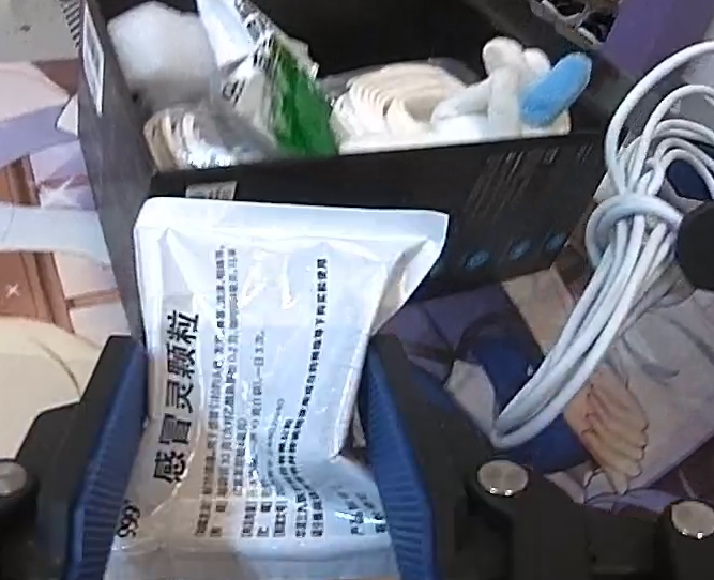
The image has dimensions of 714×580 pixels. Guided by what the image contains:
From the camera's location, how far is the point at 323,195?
0.572ft

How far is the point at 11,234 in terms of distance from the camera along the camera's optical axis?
0.21 m

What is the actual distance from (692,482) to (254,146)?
0.20 metres

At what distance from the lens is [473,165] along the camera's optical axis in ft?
0.64

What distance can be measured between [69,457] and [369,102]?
189 mm

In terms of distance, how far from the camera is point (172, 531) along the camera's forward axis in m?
0.11

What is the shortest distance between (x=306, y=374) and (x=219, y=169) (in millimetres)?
58

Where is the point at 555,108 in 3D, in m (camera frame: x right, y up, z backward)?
(0.071, 0.061, -0.217)

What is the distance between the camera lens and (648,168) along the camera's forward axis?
155 millimetres

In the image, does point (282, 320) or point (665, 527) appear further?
point (282, 320)

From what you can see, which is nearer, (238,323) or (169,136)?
(238,323)

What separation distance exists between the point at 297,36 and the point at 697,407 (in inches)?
9.14

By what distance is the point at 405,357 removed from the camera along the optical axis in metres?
0.12

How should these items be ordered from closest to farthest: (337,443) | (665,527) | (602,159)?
1. (665,527)
2. (337,443)
3. (602,159)

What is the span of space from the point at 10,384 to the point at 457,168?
0.486ft

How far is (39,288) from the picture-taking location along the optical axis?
0.20 meters

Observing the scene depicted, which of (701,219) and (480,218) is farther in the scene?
(480,218)

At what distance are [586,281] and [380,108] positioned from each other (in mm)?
121

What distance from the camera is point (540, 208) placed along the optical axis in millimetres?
234

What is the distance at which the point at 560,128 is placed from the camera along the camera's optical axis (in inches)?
8.91

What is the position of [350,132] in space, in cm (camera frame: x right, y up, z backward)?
(-0.2, 5.7, -23.3)

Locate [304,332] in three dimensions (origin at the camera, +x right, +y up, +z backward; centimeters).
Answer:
(-1.0, -0.8, -12.3)

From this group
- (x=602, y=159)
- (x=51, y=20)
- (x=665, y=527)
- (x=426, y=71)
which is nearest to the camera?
(x=665, y=527)
